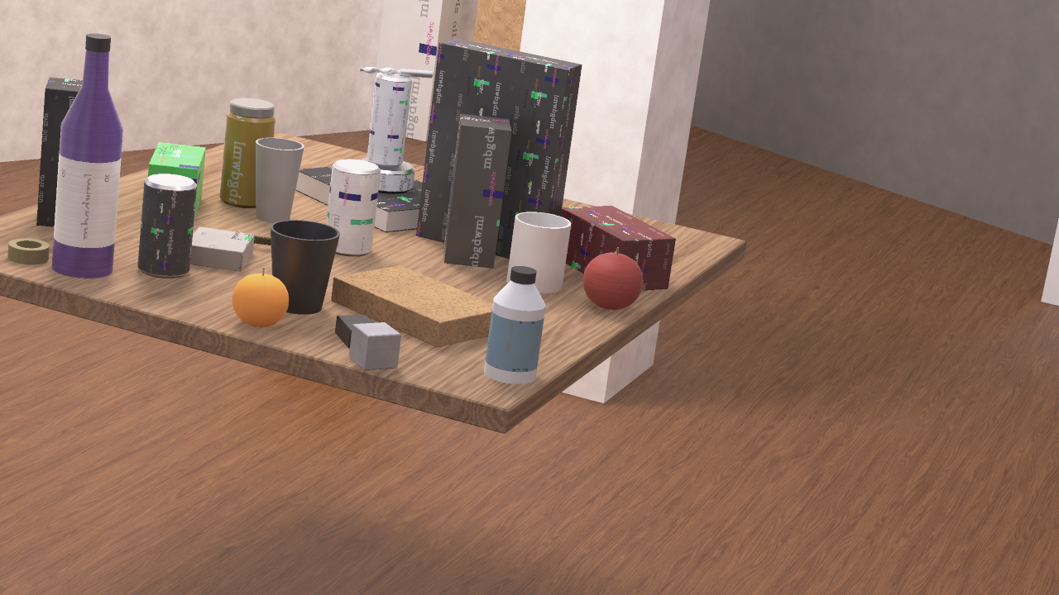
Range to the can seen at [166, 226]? 2.67 m from the camera.
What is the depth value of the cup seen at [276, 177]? Looks like 2.97 m.
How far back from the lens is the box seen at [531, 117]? 2.91 m from the camera.
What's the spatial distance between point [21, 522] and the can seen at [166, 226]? The distance is about 0.89 m.
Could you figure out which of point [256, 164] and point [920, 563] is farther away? Point [920, 563] is farther.
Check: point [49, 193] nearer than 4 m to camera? yes
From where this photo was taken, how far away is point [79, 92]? Looks like 2.61 m.
